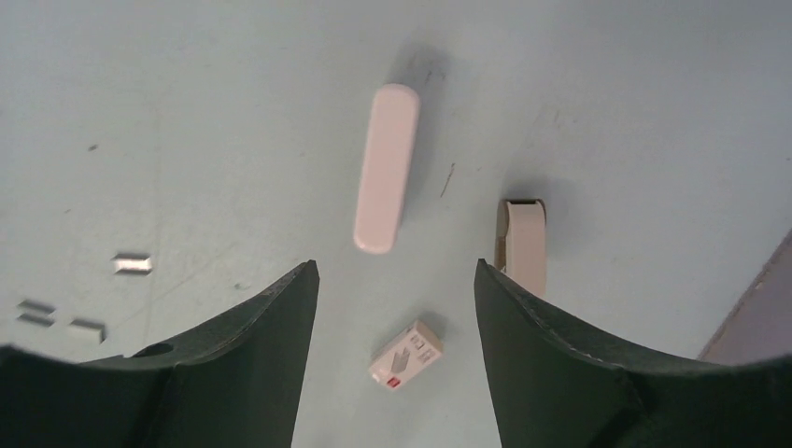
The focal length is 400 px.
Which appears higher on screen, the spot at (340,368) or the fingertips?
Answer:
the fingertips
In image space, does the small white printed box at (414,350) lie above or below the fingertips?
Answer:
below
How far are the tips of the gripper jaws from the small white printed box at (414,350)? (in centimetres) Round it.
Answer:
about 18 cm
